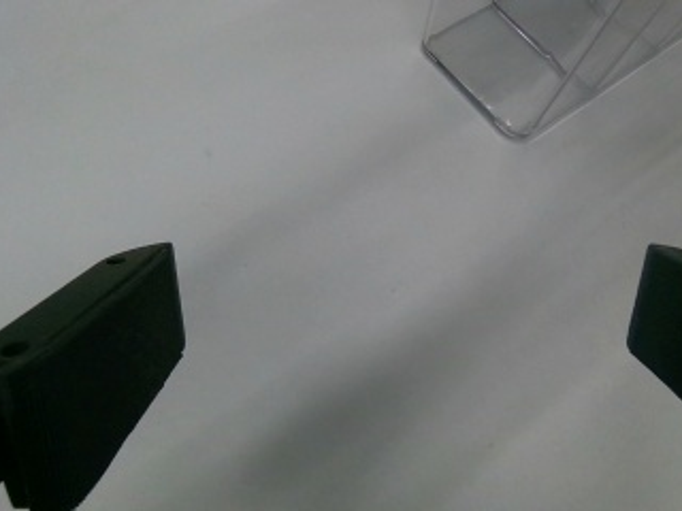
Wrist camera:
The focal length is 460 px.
From where the picture was taken, the spot at (33, 124) is about 168 mm away.
The spot at (412, 446) is at a depth of 133 mm.
A string stretched from the spot at (33, 124) to the spot at (156, 186) would measure 50 mm.
The distance from the camera to the spot at (163, 192) comes out to 160 mm.
Between the spot at (570, 190) and the spot at (561, 22), the greater distance from the camera belongs to the spot at (561, 22).
The spot at (450, 207) appears at a camera distance of 160 mm.
As far as I can tell, the spot at (156, 186) is 161 mm from the camera.
